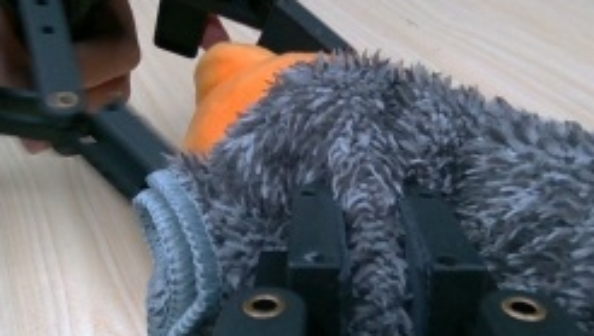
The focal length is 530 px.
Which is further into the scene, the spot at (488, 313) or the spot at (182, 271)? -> Ranking the spot at (488, 313) and the spot at (182, 271) by depth, the farther comes out as the spot at (182, 271).
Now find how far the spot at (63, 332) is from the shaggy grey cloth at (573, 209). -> The 3D distance between the shaggy grey cloth at (573, 209) and the spot at (63, 332) comes to 209 mm.
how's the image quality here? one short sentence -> It's a bit soft and low-res, but bright enough to make out the main items.
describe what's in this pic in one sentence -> Dark gripper jaws are at a shaggy grey cloth on a light wood-look surface, with something smooth and orange at its far edge and a hand with more dark gripper parts at the upper left.
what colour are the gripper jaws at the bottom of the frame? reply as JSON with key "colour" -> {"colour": "black"}
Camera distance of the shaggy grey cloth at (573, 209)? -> The shaggy grey cloth at (573, 209) sits 90 mm from the camera.
